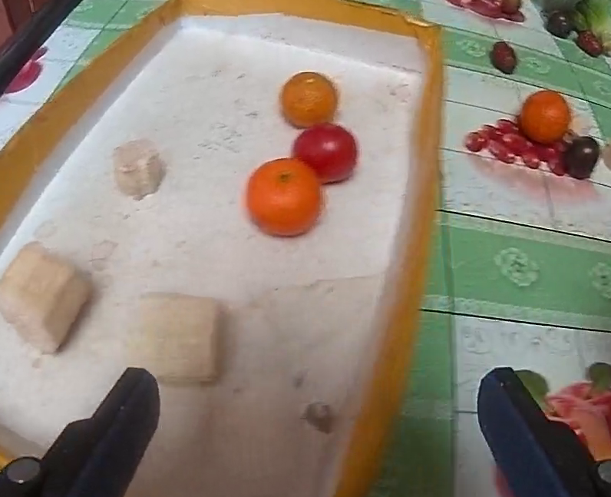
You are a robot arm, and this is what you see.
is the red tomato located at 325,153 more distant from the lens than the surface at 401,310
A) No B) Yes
B
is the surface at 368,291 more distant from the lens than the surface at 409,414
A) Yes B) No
A
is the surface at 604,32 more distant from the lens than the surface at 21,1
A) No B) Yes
A
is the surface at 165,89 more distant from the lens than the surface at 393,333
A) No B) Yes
B
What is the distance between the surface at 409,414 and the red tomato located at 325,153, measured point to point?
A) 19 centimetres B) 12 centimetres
B
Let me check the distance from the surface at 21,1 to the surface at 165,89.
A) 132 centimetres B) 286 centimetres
A
